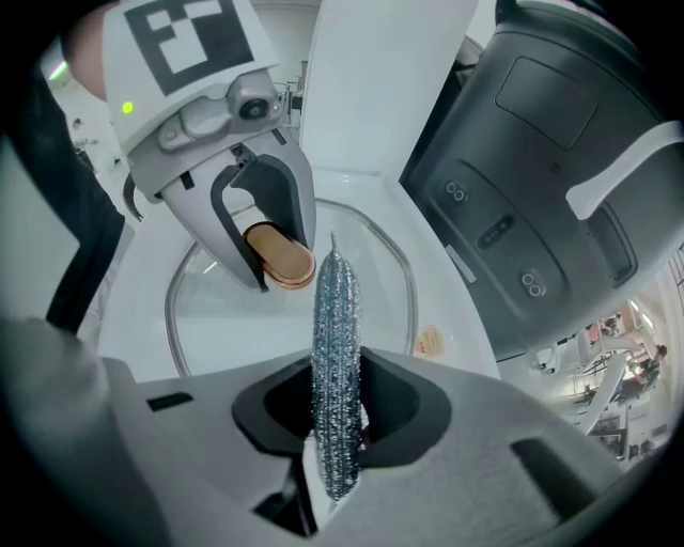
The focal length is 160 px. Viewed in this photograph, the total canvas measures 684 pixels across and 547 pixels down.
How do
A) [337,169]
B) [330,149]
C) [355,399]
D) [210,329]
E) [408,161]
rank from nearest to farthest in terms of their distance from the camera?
1. [355,399]
2. [210,329]
3. [330,149]
4. [337,169]
5. [408,161]

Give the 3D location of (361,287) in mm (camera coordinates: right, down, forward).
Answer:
(21, 24, 205)

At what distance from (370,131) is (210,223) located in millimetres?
339

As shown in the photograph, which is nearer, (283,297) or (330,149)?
(283,297)

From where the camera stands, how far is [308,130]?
0.793 ft

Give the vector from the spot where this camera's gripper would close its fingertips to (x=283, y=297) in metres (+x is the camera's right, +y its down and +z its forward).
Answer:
(-0.069, -0.018, 0.083)

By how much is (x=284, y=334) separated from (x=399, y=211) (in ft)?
0.898

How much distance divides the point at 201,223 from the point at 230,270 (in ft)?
0.119

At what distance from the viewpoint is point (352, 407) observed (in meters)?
0.065

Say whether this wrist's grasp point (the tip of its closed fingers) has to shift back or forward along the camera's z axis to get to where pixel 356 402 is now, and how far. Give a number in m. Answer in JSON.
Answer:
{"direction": "back", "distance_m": 0.039}

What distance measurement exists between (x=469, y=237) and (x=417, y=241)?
155mm

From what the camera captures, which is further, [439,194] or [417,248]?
[439,194]

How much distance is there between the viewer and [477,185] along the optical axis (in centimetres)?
24.5

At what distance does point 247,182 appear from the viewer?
0.121 meters

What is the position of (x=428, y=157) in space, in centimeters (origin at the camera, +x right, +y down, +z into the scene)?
(22.2, -29.9, 35.2)

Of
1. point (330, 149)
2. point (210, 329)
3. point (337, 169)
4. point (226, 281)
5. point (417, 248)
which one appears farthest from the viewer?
point (337, 169)

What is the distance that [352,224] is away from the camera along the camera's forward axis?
0.837 feet

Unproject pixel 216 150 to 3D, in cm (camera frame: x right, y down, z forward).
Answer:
(-7.8, -7.2, 6.8)

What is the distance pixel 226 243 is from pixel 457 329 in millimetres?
262

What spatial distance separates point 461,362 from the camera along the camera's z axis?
0.533ft

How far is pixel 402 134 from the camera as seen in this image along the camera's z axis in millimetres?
276

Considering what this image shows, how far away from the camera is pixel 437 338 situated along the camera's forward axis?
179 millimetres

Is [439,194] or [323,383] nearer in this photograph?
[323,383]

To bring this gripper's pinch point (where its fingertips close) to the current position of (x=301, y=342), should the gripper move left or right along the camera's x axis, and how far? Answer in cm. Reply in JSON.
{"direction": "left", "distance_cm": 4.1}

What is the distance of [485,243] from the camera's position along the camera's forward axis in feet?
0.857

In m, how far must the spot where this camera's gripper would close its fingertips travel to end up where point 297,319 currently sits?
0.087

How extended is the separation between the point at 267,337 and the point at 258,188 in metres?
0.156
